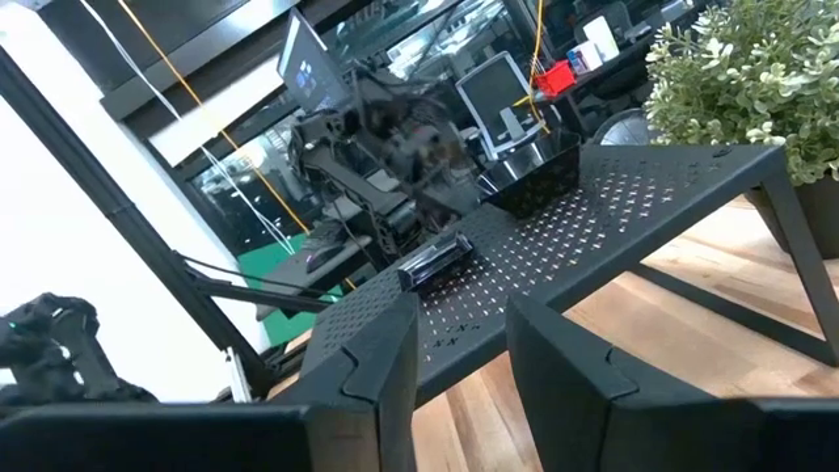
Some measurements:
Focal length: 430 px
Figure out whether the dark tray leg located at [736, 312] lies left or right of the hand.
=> From what I can see, right.
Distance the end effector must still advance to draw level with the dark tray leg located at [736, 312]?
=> About 20.4 centimeters along the axis.
